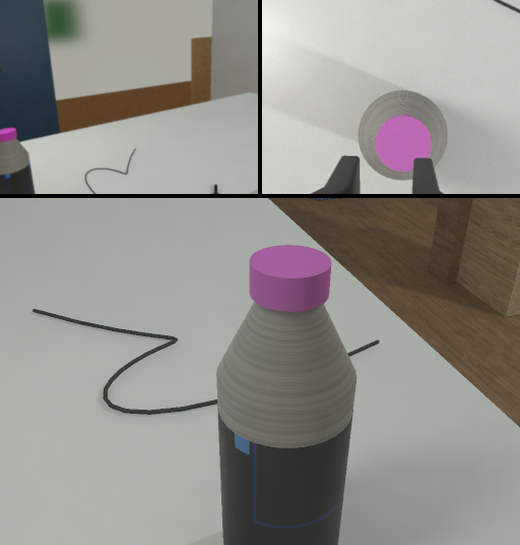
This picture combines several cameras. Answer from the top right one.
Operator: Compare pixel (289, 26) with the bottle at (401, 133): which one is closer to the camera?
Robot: the bottle at (401, 133)
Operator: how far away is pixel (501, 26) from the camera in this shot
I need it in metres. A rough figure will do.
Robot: 0.42 metres
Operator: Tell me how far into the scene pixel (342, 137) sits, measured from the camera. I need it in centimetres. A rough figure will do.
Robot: 42 centimetres
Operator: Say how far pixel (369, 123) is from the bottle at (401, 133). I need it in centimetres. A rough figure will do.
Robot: 4 centimetres
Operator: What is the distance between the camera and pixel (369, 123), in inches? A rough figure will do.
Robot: 12 inches
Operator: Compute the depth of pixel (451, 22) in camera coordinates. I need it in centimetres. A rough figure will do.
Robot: 42 centimetres
